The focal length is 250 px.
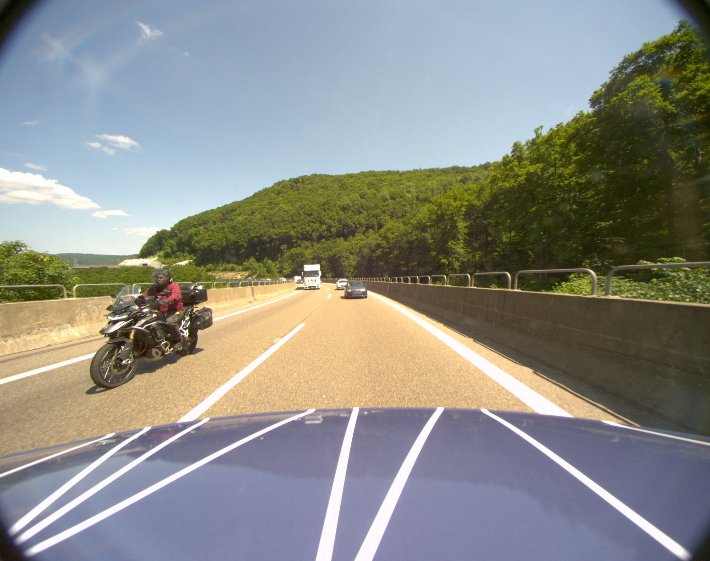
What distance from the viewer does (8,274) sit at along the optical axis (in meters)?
9.76

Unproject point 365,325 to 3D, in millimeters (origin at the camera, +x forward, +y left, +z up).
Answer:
(8770, -308, -1465)

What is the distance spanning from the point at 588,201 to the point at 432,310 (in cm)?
3556

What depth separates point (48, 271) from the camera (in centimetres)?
1014

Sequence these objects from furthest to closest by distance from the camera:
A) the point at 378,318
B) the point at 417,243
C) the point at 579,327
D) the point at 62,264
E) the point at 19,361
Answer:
1. the point at 417,243
2. the point at 62,264
3. the point at 378,318
4. the point at 19,361
5. the point at 579,327

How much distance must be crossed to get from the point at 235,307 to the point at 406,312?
37.0 feet

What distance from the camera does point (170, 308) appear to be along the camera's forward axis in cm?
438

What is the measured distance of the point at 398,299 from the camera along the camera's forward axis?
1642 centimetres

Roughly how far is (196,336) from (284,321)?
5.09 metres

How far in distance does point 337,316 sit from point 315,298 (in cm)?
1114

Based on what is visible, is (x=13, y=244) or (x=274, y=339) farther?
(x=13, y=244)

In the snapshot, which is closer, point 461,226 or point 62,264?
point 62,264

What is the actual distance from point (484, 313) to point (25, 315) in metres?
11.2

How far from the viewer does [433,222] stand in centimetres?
7168

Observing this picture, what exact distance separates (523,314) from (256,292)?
66.9 ft

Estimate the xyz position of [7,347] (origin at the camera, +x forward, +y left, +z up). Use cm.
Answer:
(572, 801, -147)

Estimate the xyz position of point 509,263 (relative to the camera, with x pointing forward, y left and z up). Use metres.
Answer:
(61.87, -38.07, 4.80)

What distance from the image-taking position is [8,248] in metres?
10.1

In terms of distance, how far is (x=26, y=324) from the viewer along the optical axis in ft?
20.0

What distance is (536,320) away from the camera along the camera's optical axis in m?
4.40

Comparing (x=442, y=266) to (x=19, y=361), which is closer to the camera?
(x=19, y=361)

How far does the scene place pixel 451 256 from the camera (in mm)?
72221

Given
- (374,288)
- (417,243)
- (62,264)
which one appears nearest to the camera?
(62,264)
